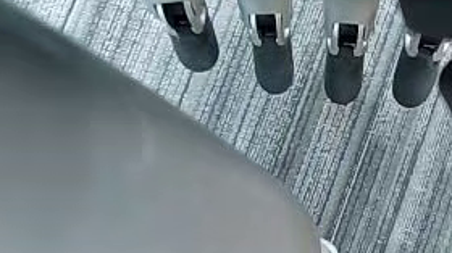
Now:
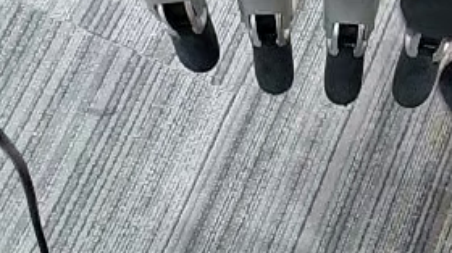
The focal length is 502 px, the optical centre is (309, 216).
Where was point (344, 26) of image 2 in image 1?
on the gripper
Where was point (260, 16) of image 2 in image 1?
on the gripper
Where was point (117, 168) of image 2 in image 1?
out of view
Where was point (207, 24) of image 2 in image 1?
on the gripper
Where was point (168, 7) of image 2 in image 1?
on the gripper
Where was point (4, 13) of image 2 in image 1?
out of view
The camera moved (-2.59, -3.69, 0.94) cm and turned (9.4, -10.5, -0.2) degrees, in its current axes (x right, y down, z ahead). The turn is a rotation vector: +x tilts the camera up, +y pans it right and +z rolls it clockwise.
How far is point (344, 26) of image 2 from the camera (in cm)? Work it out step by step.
Match in image 1: it moves with the camera, so can't triangulate
Depth by eye ≈ 16.2 cm
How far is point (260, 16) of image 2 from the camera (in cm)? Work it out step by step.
Match in image 1: it moves with the camera, so can't triangulate
Depth by eye ≈ 16.2 cm
